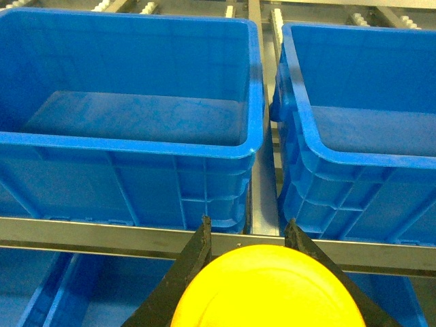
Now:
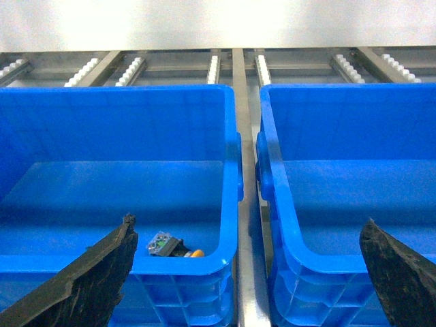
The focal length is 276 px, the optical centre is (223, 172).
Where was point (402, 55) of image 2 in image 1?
[420, 18]
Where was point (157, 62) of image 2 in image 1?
[170, 8]
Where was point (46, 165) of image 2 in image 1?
[66, 94]
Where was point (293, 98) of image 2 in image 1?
[313, 38]
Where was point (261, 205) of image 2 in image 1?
[273, 141]
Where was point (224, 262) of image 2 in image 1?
[252, 151]
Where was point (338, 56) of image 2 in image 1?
[355, 15]
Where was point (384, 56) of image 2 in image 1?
[403, 17]
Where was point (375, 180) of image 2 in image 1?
[381, 128]
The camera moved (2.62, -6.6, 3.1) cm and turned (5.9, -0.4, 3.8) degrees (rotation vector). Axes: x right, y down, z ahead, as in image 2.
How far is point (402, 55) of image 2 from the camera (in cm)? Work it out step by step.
Match in image 1: (420, 18)
Lens distortion: small
Without the rotation = (420, 18) rotated by (-5.9, 0.4, -3.8) degrees = (403, 41)
Disparity in y = 41 − 55 = -14 px
Pixels from centre = 41 − 172 = -131 px
Depth = (focal length × move down − pixels from centre × move ahead) / disparity = (276 × (-6.6) − (-131) × 3.1) / (-14) = (-1821.6 − (-406.1)) / (-14) = -1415.5 / (-14) = 101.1 cm
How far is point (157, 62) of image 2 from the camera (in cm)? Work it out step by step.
Match in image 1: (170, 8)
Lens distortion: small
Without the rotation = (170, 8) rotated by (-5.9, 0.4, -3.8) degrees = (165, 48)
Disparity in y = 48 − 62 = -14 px
Pixels from centre = 48 − 172 = -124 px
Depth = (focal length × move down − pixels from centre × move ahead) / disparity = (276 × (-6.6) − (-124) × 3.1) / (-14) = (-1821.6 − (-384.4)) / (-14) = -1437.2 / (-14) = 102.7 cm
